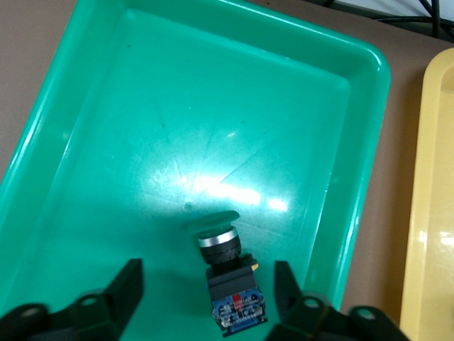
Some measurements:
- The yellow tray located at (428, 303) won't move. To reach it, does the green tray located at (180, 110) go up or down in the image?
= down
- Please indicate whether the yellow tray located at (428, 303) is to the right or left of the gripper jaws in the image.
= right
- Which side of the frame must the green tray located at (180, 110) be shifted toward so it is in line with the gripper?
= right
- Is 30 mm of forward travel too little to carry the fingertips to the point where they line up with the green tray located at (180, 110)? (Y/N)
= Y
